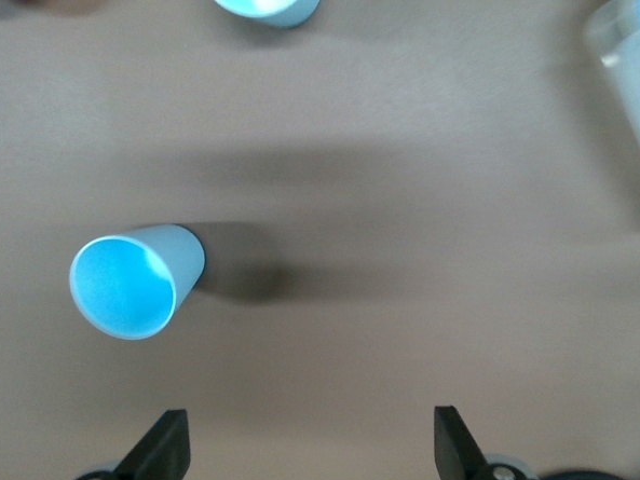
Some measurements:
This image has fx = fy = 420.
to get to the bright blue cup at (x=133, y=277), which way does the gripper go and how far on each axis
Measure in centimetres.
It needs 16.2 cm left, 2.3 cm up and 19.3 cm forward.
